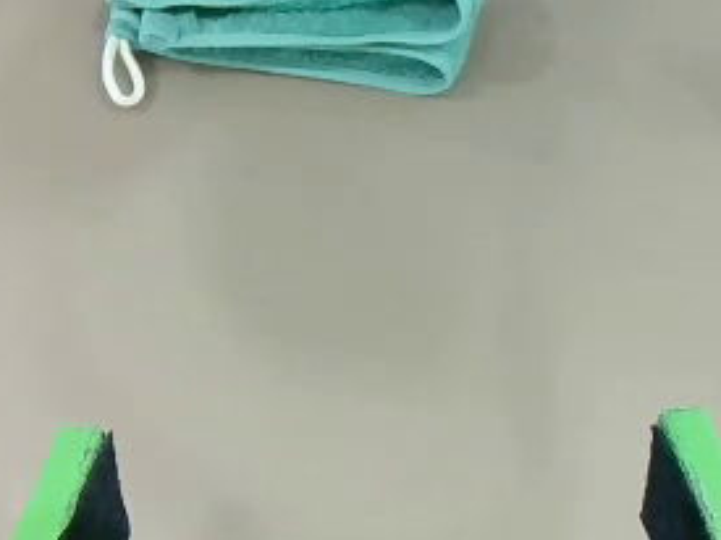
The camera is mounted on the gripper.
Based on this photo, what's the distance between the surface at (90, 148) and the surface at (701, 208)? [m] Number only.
0.270
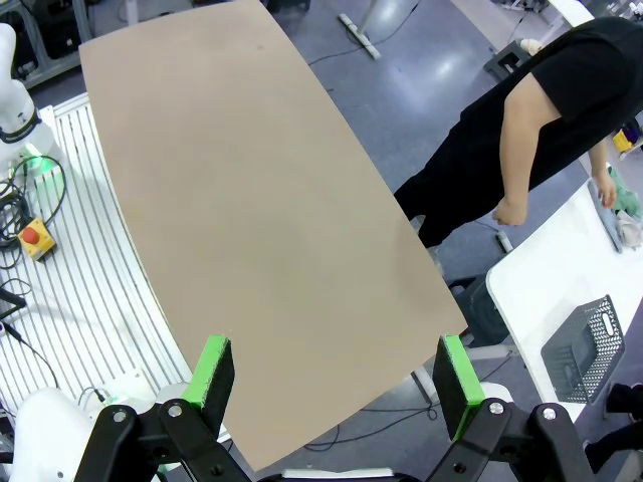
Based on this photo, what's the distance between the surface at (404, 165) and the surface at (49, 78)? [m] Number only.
2.299
